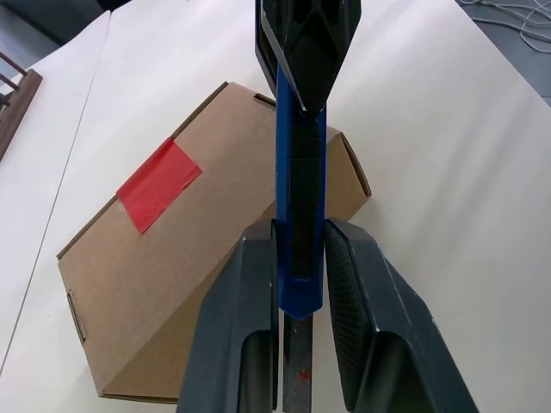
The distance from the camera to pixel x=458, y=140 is twenty-one centimetres.
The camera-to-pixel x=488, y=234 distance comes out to seventeen centimetres.
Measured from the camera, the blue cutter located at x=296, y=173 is ten centimetres away.
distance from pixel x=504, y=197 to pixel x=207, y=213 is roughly sixteen centimetres
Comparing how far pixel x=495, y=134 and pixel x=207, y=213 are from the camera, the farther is pixel x=495, y=134.
